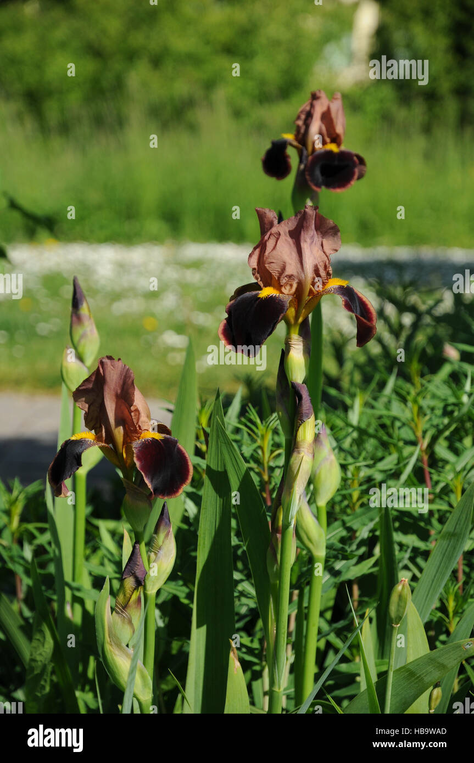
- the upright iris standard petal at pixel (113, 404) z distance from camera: 0.88 m
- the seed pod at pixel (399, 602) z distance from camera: 0.88 m
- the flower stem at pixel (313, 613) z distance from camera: 0.94 m
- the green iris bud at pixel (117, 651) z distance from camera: 0.87 m
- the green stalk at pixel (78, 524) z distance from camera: 1.10 m
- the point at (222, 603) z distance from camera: 0.96 m
